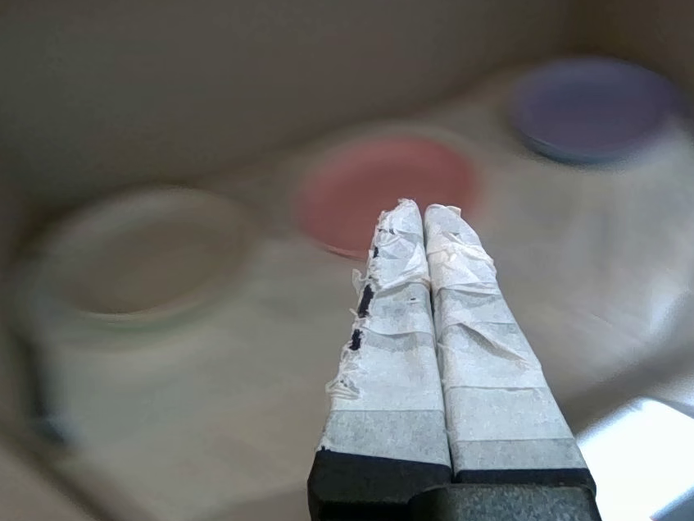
Compared with the spot at (x=163, y=231), is the spot at (x=474, y=362) farther from the camera?
no
How much deeper does the spot at (x=367, y=29) sit in the image than the spot at (x=115, y=462)? Tell me briefly.
By about 17.6 centimeters.
Ranking the spot at (x=26, y=451) and the pink plate near (x=385, y=192) by distance from the camera, which comes out farther? Answer in a sentence.
The pink plate near (x=385, y=192) is further.
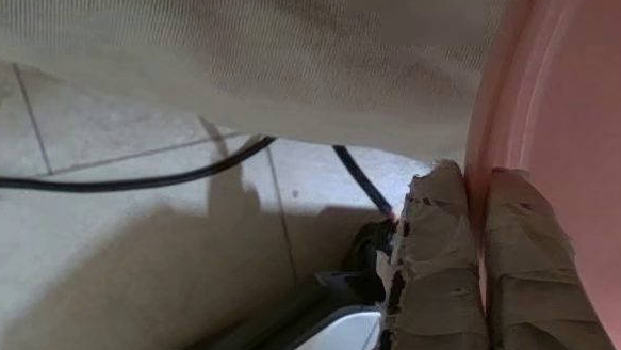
Compared with the spot at (x=304, y=184), is the spot at (x=242, y=111) farther from the camera?
no
How much deeper does the spot at (x=202, y=347) sit in the image than the spot at (x=536, y=32)? Tell me briefly.
By about 53.5 centimeters.
Ranking the spot at (x=475, y=189) and the spot at (x=109, y=122) by distance from the camera, which comes out farther? Answer in a sentence.
The spot at (x=109, y=122) is further.
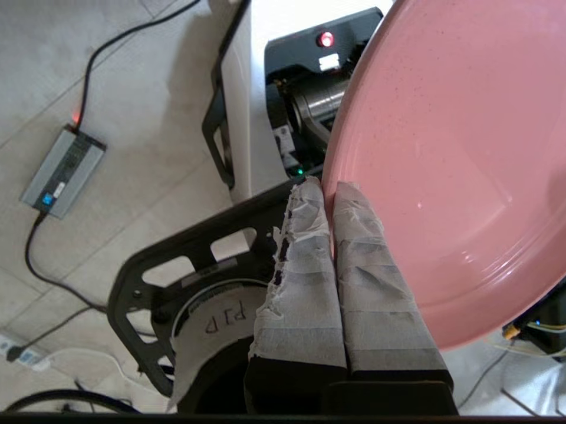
Compared with the spot at (x=443, y=280), is the grey power brick near (x=62, y=173) farther from the camera?
yes
How much deeper does the spot at (x=66, y=331) sit in the image than the spot at (x=234, y=98)? Tell me briefly.
By about 36.5 centimeters.
Ranking the spot at (x=96, y=344) and the spot at (x=493, y=280) by distance from the camera, which comes out farther? Answer in a sentence.
The spot at (x=96, y=344) is further.
